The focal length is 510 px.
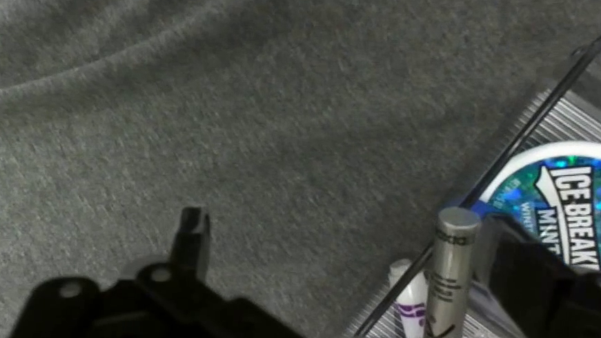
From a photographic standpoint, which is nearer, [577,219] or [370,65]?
[577,219]

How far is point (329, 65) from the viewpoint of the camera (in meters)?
0.26

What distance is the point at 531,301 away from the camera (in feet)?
0.45

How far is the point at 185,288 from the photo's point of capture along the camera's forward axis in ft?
0.35

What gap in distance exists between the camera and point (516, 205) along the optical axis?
9.01 inches

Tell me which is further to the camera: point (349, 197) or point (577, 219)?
point (349, 197)

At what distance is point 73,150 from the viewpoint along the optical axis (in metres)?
0.27

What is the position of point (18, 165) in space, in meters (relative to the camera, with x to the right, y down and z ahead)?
(-0.157, -0.002, 0.270)

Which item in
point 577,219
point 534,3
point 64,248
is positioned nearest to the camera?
point 577,219

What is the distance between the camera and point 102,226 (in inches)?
10.73

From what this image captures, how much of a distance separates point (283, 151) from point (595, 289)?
16.7cm

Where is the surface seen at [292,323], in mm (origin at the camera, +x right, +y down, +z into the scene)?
(-5, 84, 275)

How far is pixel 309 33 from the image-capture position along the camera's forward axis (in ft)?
0.84

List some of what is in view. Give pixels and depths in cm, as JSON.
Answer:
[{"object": "cloth-covered worktop", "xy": [54, 165], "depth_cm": 26.9}]

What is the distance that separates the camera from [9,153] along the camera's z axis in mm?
270

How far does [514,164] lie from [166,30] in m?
0.18

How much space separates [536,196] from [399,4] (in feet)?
0.36
